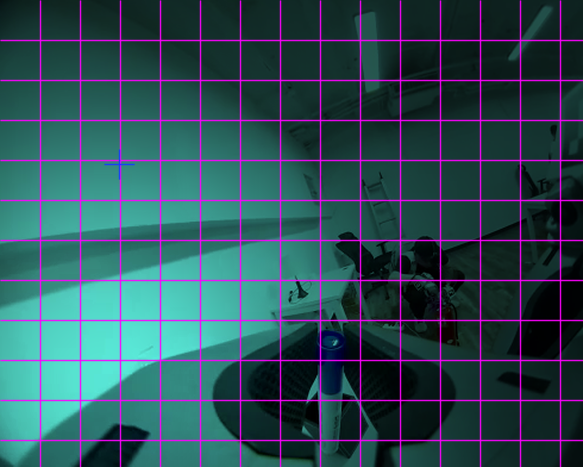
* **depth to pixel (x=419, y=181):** 2.65m
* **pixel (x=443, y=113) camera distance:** 2.30m
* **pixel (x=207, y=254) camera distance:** 1.03m
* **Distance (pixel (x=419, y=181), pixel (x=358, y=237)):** 1.55m
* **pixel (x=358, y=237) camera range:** 3.21m
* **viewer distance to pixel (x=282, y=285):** 1.55m
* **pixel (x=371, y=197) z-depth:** 3.05m
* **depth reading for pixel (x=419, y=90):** 1.98m
